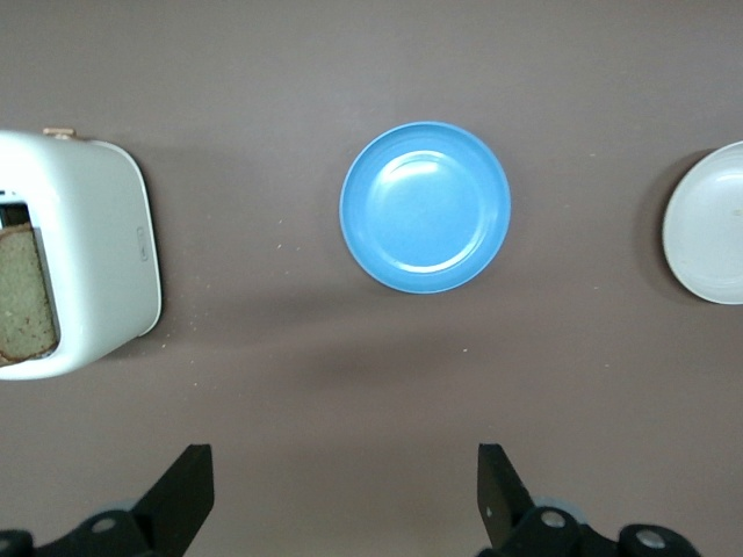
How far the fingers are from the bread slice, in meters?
0.351
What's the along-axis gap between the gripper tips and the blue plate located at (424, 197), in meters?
0.386
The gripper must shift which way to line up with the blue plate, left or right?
right
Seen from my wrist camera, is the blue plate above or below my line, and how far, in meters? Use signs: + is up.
0.131
